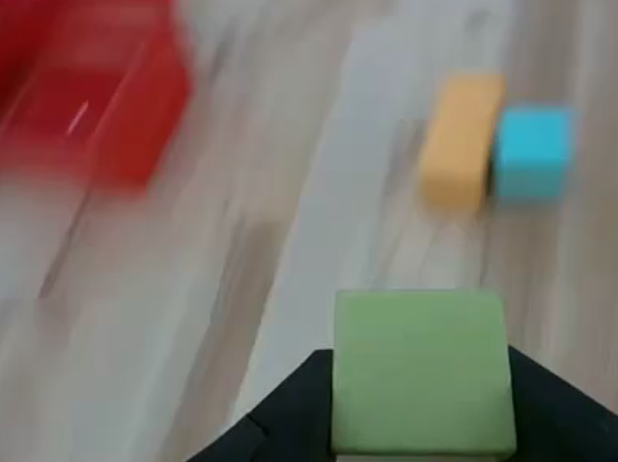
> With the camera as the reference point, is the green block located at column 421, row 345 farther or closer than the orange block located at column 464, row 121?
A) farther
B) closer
B) closer
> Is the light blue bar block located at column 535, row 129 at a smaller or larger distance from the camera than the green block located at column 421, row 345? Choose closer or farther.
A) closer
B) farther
B) farther
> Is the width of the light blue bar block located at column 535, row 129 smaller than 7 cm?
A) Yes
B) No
A) Yes
